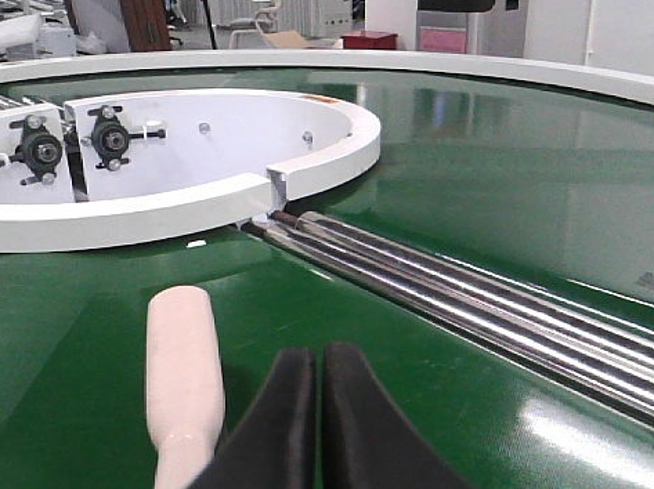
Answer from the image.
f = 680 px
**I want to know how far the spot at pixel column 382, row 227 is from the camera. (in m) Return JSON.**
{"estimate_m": 0.682}

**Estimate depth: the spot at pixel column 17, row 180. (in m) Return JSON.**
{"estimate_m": 1.018}

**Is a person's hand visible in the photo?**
No

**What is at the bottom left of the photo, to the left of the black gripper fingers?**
A pale pink, elongated rounded object

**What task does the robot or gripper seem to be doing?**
Possibly picking an item off a conveyor

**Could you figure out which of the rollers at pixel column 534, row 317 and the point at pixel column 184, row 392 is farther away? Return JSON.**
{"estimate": "rollers"}

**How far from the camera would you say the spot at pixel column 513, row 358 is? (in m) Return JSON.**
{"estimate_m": 0.454}

